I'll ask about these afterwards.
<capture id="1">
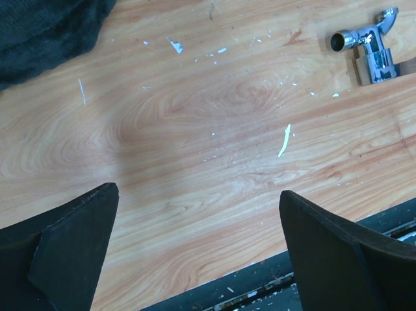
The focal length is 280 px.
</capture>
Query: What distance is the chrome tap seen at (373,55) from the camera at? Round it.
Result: approx. 0.27 m
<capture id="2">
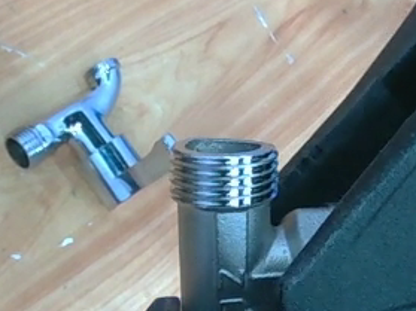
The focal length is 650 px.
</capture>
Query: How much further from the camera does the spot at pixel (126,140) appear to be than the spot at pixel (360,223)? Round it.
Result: approx. 0.22 m
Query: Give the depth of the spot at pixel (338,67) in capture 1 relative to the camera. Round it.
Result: approx. 0.29 m
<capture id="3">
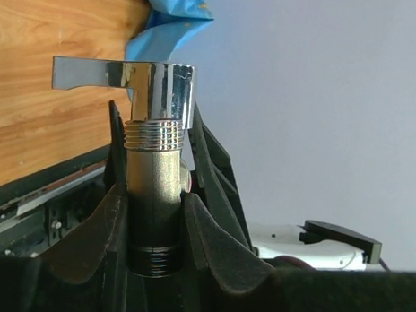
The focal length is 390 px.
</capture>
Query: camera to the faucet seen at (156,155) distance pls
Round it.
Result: approx. 0.12 m
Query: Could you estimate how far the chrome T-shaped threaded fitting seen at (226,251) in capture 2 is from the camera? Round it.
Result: approx. 0.11 m
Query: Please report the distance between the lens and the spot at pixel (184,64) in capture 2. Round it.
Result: approx. 0.38 m
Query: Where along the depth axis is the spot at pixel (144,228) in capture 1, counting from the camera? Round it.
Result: approx. 0.26 m
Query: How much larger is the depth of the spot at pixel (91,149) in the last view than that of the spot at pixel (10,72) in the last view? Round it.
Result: approx. 0.20 m
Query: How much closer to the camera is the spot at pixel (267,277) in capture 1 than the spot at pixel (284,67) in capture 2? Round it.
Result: 0.12 m
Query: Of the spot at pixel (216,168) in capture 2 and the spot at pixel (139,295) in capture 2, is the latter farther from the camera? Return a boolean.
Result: true
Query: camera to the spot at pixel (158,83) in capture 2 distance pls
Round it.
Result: approx. 0.37 m
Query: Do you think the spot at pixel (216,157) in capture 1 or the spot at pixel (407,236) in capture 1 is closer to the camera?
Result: the spot at pixel (216,157) in capture 1
